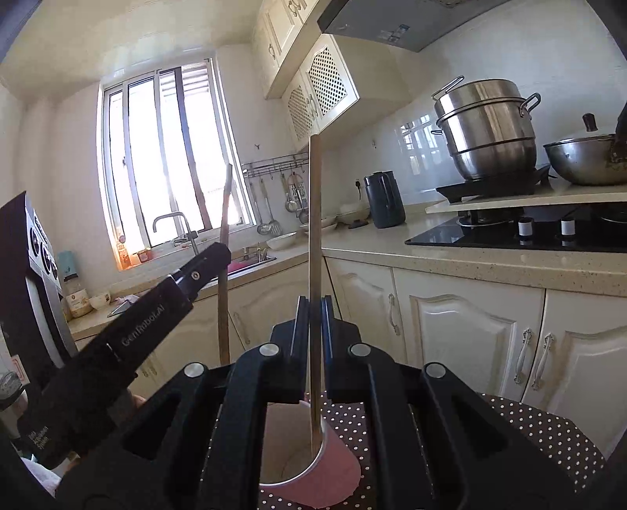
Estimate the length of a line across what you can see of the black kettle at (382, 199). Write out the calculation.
Physical size ≈ 13.6 cm
Opposite edges: (369, 203), (400, 195)
Apparent size = √((400 - 369)² + (203 - 195)²) = 32 px
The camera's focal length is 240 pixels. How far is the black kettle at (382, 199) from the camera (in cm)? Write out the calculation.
Distance = focal length · physical size / apparent size = 240 · 13.6 / 32 = 102.0 cm
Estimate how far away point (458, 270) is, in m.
0.403
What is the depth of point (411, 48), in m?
0.740
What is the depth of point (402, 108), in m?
1.030
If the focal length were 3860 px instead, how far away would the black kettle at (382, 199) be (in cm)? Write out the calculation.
Distance = focal length · physical size / apparent size = 3860 · 13.6 / 32 = 1640.5 cm
